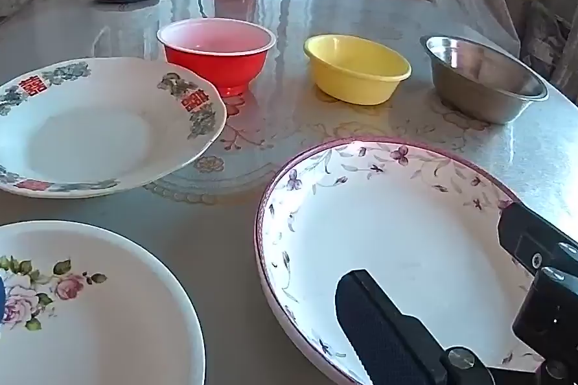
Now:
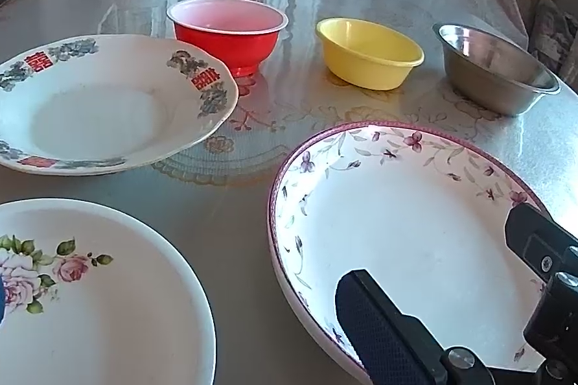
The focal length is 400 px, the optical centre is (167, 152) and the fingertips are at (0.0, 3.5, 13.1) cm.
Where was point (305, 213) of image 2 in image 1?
[293, 229]
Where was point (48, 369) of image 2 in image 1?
[46, 382]
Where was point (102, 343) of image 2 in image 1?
[97, 358]
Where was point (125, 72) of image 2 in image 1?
[117, 94]
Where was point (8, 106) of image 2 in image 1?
[4, 130]
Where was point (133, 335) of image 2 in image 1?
[126, 349]
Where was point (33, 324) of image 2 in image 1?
[30, 340]
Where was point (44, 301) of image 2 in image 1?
[42, 318]
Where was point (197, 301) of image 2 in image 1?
[186, 315]
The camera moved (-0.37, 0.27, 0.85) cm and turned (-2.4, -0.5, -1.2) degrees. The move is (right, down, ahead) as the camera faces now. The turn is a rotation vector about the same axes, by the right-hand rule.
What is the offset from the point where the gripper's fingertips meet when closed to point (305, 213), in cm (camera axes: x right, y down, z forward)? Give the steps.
In image 1: (293, 229)
Lens distortion: too large to triangulate
Depth by eye ≈ 21.0 cm
Right of the camera ≈ 7.7 cm
Down from the camera ≈ 3.3 cm
Offset = (right, down, depth) - fingertips = (7.7, 3.3, 21.0) - (0.0, 3.5, 13.1) = (7.7, -0.2, 7.9) cm
Between the fingers? no
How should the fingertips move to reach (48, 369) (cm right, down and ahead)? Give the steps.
In image 1: (46, 382)
Lens distortion: too large to triangulate
Depth by eye ≈ 14.5 cm
Right of the camera ≈ -5.0 cm
Down from the camera ≈ 9.1 cm
Offset = (right, down, depth) - fingertips = (-5.0, 9.1, 14.5) - (0.0, 3.5, 13.1) = (-5.0, 5.6, 1.4) cm
Between the fingers? no
